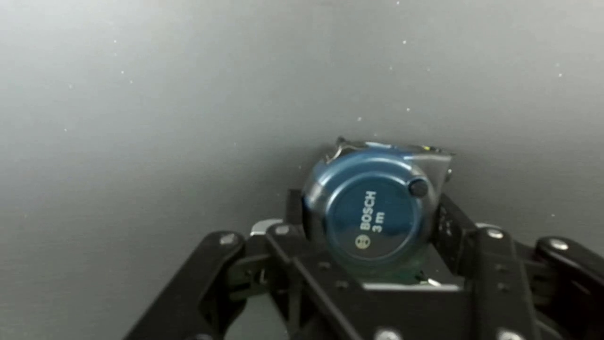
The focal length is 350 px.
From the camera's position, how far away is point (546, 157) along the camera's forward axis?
175 millimetres

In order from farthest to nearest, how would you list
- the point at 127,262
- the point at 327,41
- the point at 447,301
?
1. the point at 127,262
2. the point at 327,41
3. the point at 447,301

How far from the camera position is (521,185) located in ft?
0.59

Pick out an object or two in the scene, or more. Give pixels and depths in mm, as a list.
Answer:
- measuring tape (373, 217): 146 mm

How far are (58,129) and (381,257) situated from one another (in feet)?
0.57

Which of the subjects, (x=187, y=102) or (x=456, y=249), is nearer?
(x=456, y=249)

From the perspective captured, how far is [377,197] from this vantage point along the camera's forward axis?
143 mm

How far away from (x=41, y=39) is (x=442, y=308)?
0.21 meters

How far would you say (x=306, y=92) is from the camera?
0.17m

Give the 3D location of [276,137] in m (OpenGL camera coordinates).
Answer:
(-0.014, 0.017, -0.178)

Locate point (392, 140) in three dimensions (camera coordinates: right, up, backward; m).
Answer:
(0.045, 0.016, -0.176)

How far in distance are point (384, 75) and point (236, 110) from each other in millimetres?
75

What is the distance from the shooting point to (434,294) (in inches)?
3.73

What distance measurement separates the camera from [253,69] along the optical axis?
0.555 feet

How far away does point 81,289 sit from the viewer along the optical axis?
0.677 feet

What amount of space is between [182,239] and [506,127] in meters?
0.18

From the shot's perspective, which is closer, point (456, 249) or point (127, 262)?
point (456, 249)

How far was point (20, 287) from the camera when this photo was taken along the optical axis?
0.21 metres
